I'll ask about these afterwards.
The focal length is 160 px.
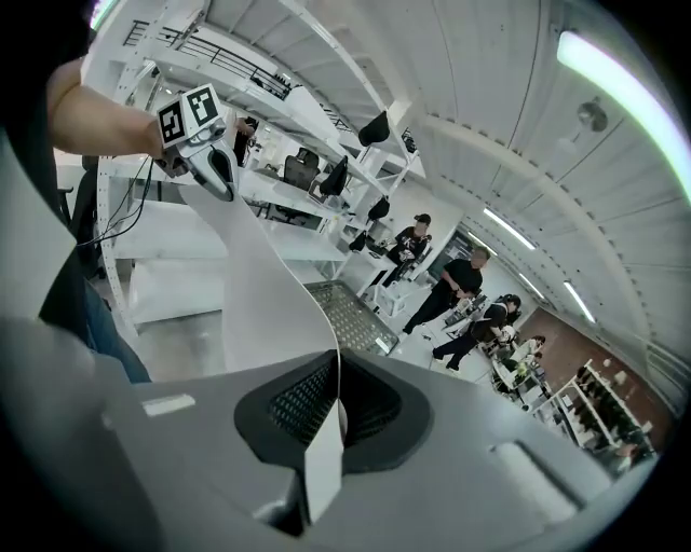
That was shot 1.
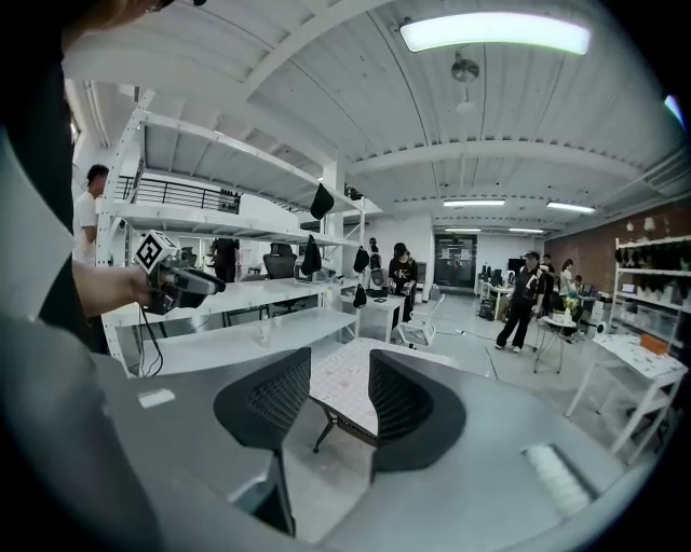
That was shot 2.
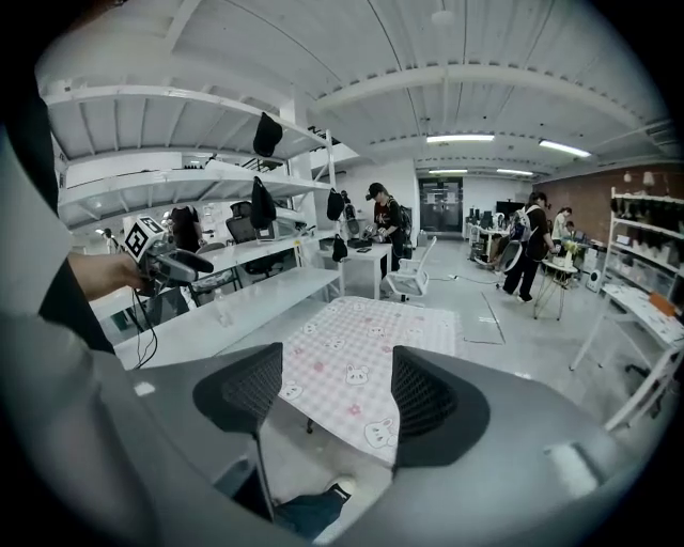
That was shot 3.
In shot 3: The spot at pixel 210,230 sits 6424 mm from the camera.
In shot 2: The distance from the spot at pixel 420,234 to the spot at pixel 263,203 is 6240 mm.
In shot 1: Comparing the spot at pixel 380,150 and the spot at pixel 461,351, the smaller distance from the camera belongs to the spot at pixel 380,150.
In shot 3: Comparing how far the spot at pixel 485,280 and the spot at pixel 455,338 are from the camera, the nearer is the spot at pixel 455,338.
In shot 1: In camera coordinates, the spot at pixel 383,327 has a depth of 1013 mm.
